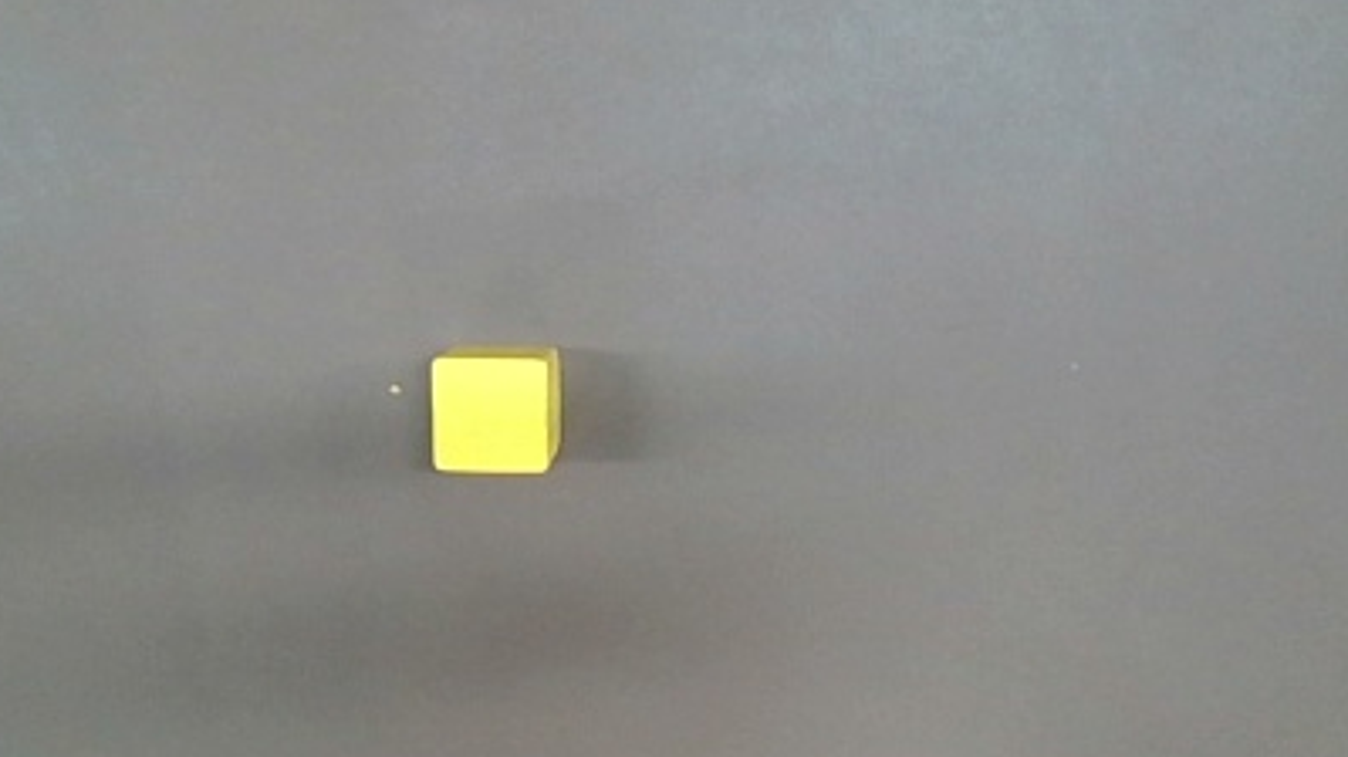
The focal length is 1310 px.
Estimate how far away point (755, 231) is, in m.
0.583
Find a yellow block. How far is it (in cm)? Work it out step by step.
Position in the image: (491, 397)
Edges: (434, 408), (559, 408)
Span in pixels = 559 - 434 = 125 px
Actual span ~ 5.2 cm
Distance from the camera = focal length * actual span / span in pixels = 1310 * 5.2 / 125 = 54.5 cm
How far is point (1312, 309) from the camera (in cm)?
58.1
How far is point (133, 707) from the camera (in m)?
0.634
